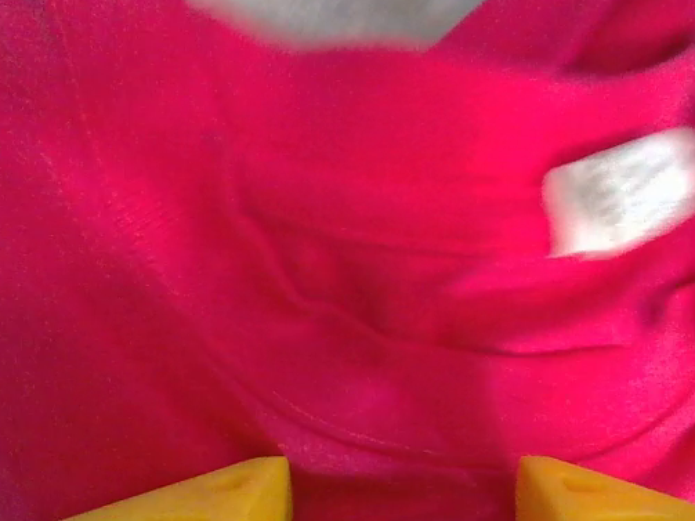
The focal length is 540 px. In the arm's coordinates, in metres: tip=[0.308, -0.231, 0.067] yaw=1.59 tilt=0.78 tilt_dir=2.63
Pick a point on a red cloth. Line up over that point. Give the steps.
Red cloth: at (232, 248)
Going straight down, the gripper lands at: (336, 465)
Error right in the image: about -0.025 m
Error up in the image: about 0.049 m
Image right, in the arm's axes = (cos(yaw), sin(yaw)) = (cos(1.59), sin(1.59)) = (-0.019, 1.000)
Image up, in the arm's axes = (-sin(yaw), cos(yaw)) = (-1.000, -0.019)
Move = error right * image right + error up * image up = -0.025 * (-0.019, 1.000) + 0.049 * (-1.000, -0.019) = (-0.049, -0.026) m
Target = tip + move = (0.308, -0.231) + (-0.049, -0.026) = (0.259, -0.257) m
Length of the move = sqrt((-0.049)^2 + (-0.026)^2) = 0.055 m
Already lined up (within 0.02 m)? 0.055 >= 0.02, so no
